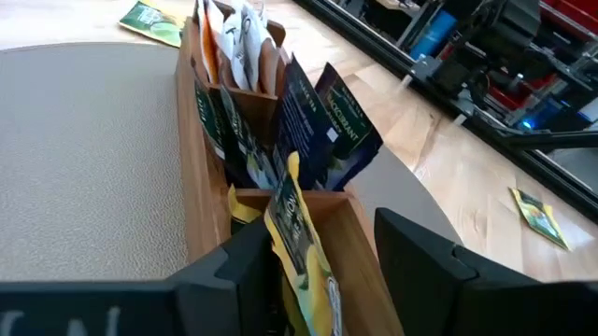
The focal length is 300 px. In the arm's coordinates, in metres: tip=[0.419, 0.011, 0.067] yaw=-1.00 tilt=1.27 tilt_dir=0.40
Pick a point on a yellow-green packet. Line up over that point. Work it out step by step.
Yellow-green packet: pixel (301, 237)
Where the gripper would land: (254, 305)
Gap right in the picture ≈ -0.015 m (as if seen from straight overhead; perspective puts the point's pixel right of the landing spot)
Gap up in the picture ≈ -0.016 m (as if seen from straight overhead; perspective puts the point's pixel above the landing spot)
Picture right, in the arm's axes = (cos(yaw), sin(yaw)) = (cos(-1.00), sin(-1.00)) = (0.540, -0.841)
Picture up, in the arm's axes = (-sin(yaw), cos(yaw)) = (0.841, 0.540)
Move = gap right * picture right + gap up * picture up = -0.015 * (0.540, -0.841) + (-0.016) * (0.841, 0.540) = (-0.022, 0.004) m
New position = tip + move = (0.419, 0.011) + (-0.022, 0.004) = (0.397, 0.015) m
Length of the move = sqrt((-0.022)^2 + 0.004^2) = 0.022 m
Lined up before the move (within 0.02 m)? 0.022 >= 0.02, so no
